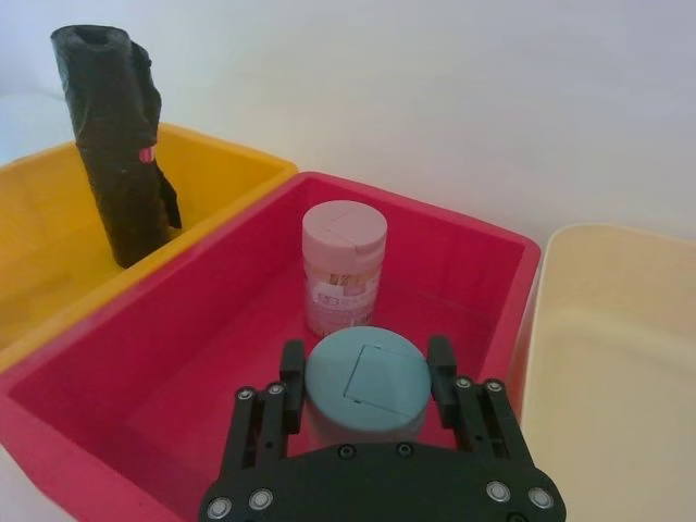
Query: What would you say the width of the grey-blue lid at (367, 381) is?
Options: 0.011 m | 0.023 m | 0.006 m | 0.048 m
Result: 0.048 m
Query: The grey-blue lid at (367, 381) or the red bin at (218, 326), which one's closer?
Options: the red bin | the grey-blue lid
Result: the grey-blue lid
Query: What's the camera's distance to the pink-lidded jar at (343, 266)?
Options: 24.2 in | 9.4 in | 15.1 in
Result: 9.4 in
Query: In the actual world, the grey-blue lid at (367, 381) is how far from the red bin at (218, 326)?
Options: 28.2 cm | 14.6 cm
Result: 14.6 cm
